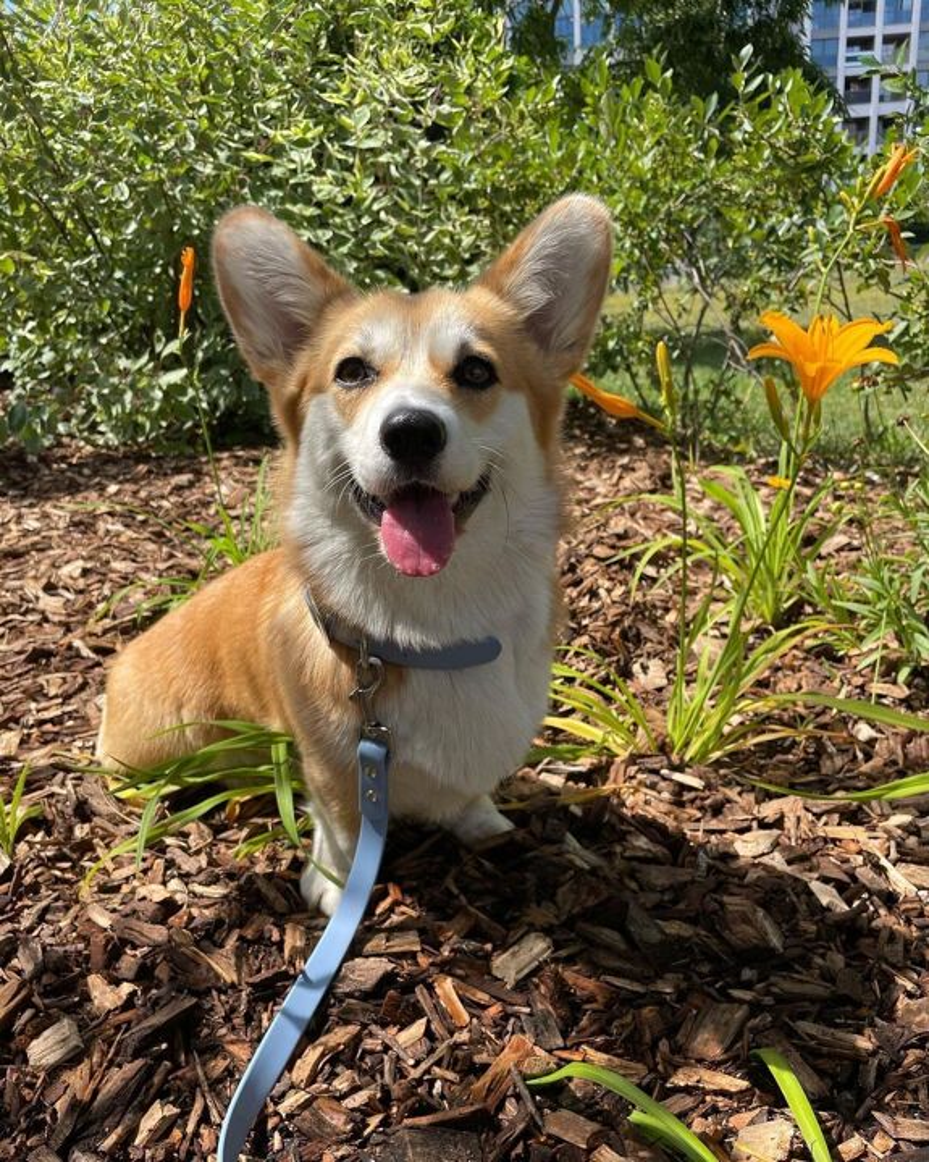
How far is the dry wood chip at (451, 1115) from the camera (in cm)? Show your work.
Opposite edges: (403, 1124), (490, 1111)
True span ~ 4.3 cm
Span in the image = sqrt((490 - 403)**2 + (1124 - 1111)**2) = 88 px
Focal length ~ 980 px
Distance = focal length * true span / span in the image = 980 * 4.3 / 88 = 47.9 cm
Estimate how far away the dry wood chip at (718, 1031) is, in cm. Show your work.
Opposite edges: (680, 1031), (740, 1031)
True span ~ 3.2 cm
Span in the image = 740 - 680 = 60 px
Distance = focal length * true span / span in the image = 980 * 3.2 / 60 = 52.3 cm
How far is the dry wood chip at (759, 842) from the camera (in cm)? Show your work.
Opposite edges: (733, 842), (778, 842)
True span ~ 3.0 cm
Span in the image = 778 - 733 = 45 px
Distance = focal length * true span / span in the image = 980 * 3.0 / 45 = 65.3 cm
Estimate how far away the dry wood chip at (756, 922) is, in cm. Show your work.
Opposite edges: (723, 933), (781, 933)
True span ~ 3.5 cm
Span in the image = 781 - 723 = 58 px
Distance = focal length * true span / span in the image = 980 * 3.5 / 58 = 59.1 cm
